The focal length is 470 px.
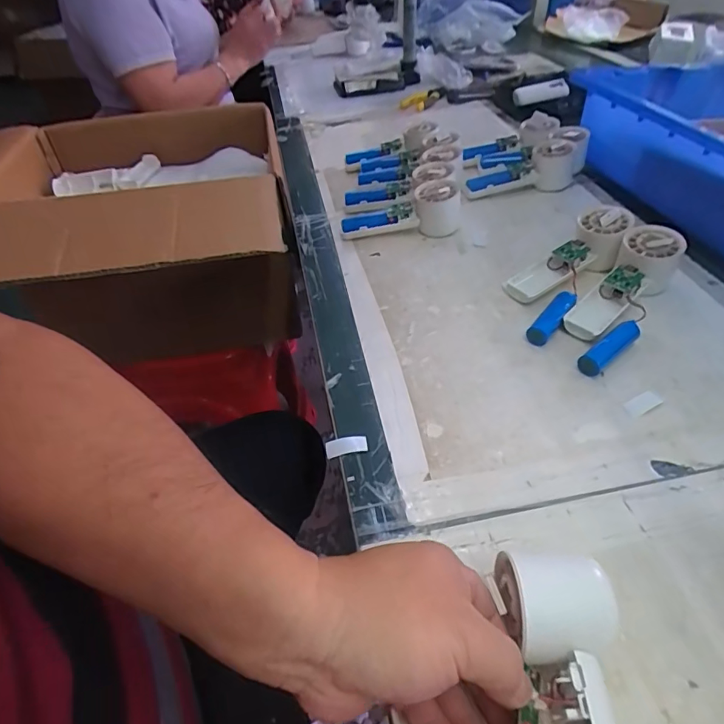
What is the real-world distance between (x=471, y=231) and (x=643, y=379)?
0.29 meters

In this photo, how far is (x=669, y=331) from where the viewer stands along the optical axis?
1.506 feet

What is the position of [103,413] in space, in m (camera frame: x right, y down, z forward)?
(-0.130, 0.026, 0.239)

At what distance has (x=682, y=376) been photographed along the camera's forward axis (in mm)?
420

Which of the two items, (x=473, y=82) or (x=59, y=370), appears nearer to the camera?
(x=59, y=370)

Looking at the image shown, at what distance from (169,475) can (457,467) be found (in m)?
0.22

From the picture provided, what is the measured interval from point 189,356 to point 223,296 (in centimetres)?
16.4

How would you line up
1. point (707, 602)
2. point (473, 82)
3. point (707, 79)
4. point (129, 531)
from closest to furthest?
point (129, 531) → point (707, 602) → point (707, 79) → point (473, 82)

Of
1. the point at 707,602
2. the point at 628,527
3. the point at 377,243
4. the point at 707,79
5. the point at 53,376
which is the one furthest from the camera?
the point at 707,79

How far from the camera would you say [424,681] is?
198 mm

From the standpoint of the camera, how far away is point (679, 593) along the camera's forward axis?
11.78 inches

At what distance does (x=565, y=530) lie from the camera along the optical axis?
332 mm

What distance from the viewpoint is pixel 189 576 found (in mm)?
213

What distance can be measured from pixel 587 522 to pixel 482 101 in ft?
2.94

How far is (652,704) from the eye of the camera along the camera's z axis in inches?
10.28

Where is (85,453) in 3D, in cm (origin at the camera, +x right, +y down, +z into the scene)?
(-13.3, 4.4, 22.8)

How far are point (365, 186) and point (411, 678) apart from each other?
626mm

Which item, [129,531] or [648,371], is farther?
[648,371]

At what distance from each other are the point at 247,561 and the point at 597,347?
1.177 feet

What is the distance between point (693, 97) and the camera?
732mm

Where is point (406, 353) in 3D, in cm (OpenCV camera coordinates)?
(4.4, -0.8, 46.9)

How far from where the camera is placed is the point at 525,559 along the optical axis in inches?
11.02

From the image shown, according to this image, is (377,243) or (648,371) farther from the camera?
(377,243)
